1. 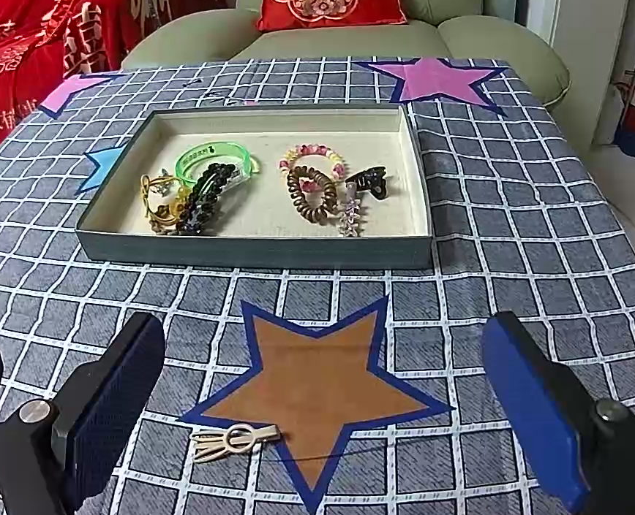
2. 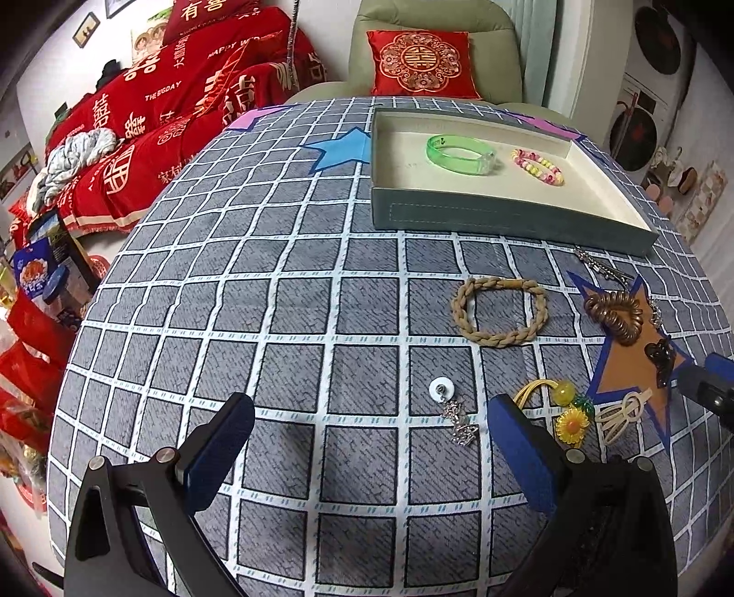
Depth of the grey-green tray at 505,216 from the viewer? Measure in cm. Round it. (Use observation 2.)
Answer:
about 18 centimetres
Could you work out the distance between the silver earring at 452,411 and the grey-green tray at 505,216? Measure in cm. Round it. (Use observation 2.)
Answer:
about 14 centimetres
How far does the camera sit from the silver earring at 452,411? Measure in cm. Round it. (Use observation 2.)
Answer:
about 13 centimetres
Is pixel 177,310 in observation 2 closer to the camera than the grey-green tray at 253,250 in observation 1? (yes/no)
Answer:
yes
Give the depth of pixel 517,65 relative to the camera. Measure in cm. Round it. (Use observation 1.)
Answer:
about 77 centimetres
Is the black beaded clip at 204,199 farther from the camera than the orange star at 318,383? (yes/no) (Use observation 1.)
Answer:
yes
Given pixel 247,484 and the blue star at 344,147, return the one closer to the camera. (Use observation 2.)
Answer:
pixel 247,484
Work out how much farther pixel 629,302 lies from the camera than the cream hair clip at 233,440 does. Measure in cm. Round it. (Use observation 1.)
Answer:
about 5 centimetres
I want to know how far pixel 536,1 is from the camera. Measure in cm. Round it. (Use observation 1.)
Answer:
about 113 centimetres
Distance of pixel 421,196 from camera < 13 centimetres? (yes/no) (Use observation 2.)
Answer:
no
